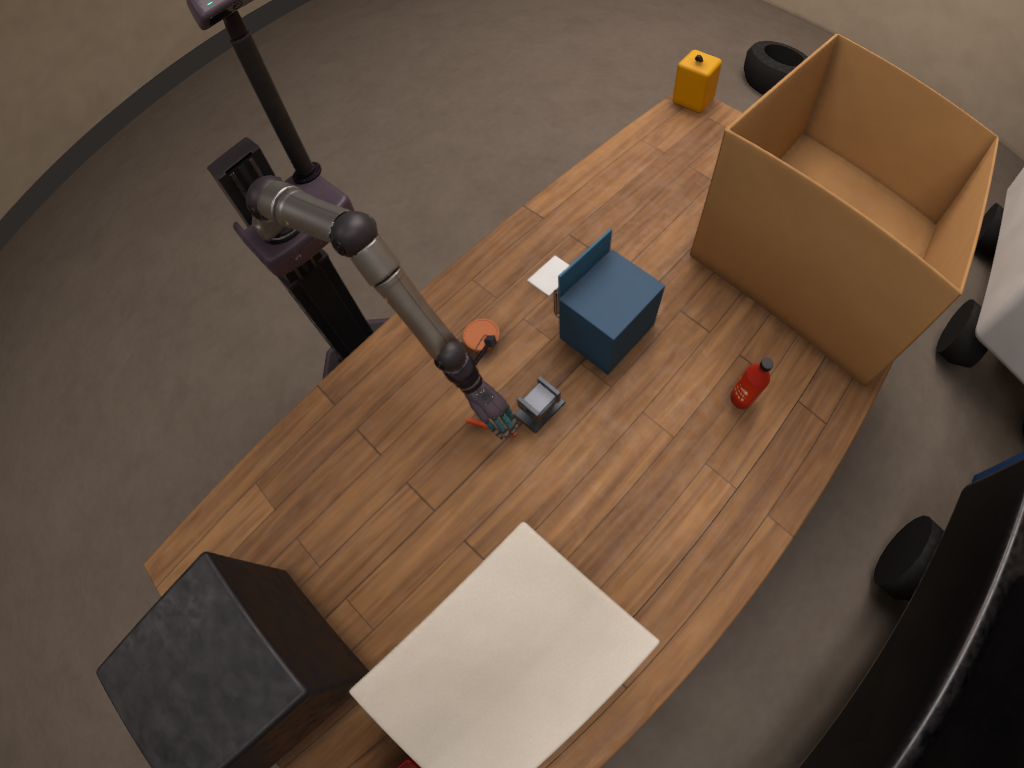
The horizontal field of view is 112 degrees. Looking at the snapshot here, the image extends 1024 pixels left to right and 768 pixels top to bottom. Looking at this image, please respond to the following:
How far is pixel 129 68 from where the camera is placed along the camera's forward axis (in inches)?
159.28

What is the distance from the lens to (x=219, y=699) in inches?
31.48

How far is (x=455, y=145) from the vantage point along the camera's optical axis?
307.6cm

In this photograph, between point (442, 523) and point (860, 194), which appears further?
point (860, 194)

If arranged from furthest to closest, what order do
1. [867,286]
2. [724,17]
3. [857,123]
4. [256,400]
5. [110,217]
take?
[724,17], [110,217], [256,400], [857,123], [867,286]

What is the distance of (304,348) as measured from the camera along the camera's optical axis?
2537mm

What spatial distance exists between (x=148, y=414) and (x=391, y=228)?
5.760 feet

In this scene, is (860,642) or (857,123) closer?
(857,123)

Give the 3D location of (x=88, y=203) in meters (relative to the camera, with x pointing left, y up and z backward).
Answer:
(3.802, 1.620, -3.451)

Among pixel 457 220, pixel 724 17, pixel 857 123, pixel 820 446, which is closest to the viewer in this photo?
pixel 820 446

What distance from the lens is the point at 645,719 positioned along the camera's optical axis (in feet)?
3.459

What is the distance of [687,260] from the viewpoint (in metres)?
1.577

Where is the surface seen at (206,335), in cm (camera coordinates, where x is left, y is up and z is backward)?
(174.1, 27.6, -264.4)

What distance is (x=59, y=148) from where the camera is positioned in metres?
3.941

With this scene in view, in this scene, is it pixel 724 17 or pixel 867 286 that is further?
pixel 724 17

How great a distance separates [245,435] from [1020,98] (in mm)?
6308

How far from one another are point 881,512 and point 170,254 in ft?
14.356

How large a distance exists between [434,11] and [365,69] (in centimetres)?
108.5

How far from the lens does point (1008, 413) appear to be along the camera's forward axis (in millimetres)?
2018

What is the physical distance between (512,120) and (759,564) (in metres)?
2.994

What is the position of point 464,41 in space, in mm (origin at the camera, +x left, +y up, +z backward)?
(389, 2808, -3674)

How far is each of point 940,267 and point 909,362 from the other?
1350 mm

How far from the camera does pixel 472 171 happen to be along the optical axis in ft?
9.695
